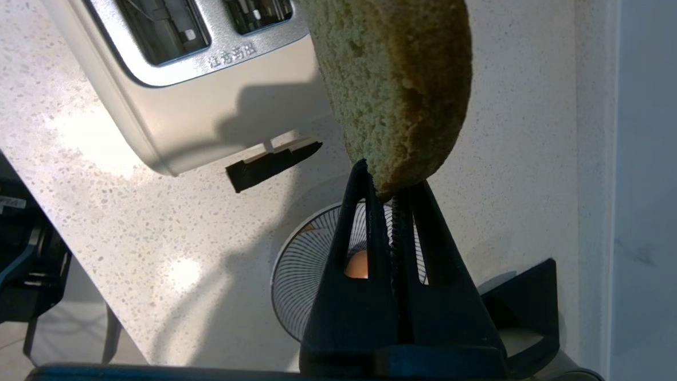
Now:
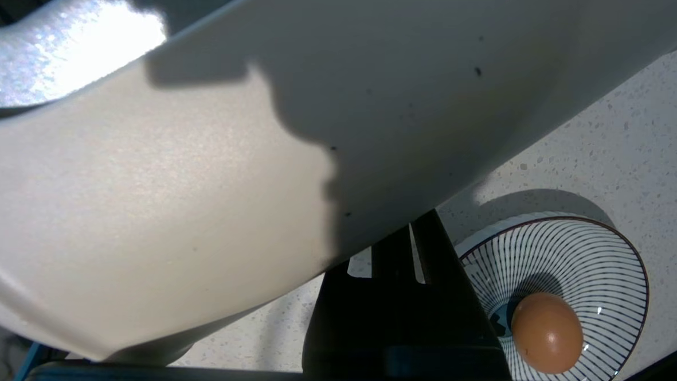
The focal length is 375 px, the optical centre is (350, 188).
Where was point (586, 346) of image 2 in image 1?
hidden
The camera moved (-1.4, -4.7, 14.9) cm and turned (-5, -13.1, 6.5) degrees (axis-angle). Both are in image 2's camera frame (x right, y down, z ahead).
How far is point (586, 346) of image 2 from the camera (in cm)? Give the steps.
In image 1: hidden, so can't triangulate
Depth by eye ≈ 28.3 cm
